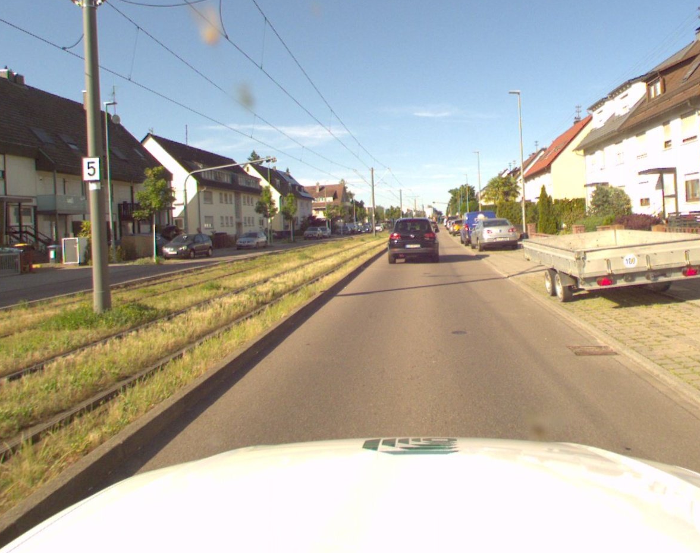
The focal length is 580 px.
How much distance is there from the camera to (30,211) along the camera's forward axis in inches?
1399

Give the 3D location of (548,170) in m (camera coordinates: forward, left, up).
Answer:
(53.19, -19.26, 10.04)

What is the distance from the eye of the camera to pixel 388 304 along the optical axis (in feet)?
35.1

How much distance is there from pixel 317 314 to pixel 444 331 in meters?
2.67

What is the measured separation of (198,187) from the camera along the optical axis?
5975 cm

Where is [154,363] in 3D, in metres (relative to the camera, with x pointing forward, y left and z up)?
(6.84, 2.14, -0.94)

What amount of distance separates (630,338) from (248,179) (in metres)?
72.4

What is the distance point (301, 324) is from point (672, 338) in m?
5.06

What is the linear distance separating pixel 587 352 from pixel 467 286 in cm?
669

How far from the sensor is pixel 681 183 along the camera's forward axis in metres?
25.1

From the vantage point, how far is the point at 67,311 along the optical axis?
11.5 meters

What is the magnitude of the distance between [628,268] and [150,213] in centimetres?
2647

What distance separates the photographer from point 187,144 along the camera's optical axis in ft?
222

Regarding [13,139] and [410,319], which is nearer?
[410,319]

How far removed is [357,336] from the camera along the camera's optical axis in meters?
7.88

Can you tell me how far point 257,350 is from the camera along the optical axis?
23.5 feet

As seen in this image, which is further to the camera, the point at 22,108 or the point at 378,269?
the point at 22,108

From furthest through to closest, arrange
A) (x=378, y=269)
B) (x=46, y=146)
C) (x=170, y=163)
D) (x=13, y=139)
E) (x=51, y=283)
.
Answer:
1. (x=170, y=163)
2. (x=46, y=146)
3. (x=13, y=139)
4. (x=51, y=283)
5. (x=378, y=269)

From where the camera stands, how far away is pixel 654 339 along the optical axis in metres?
6.68

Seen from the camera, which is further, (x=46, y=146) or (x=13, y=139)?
(x=46, y=146)

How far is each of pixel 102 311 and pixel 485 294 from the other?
276 inches

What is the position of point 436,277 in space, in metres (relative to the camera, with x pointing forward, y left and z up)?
(15.20, -2.37, -0.02)

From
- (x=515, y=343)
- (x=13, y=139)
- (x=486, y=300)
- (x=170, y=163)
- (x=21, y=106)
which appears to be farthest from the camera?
(x=170, y=163)
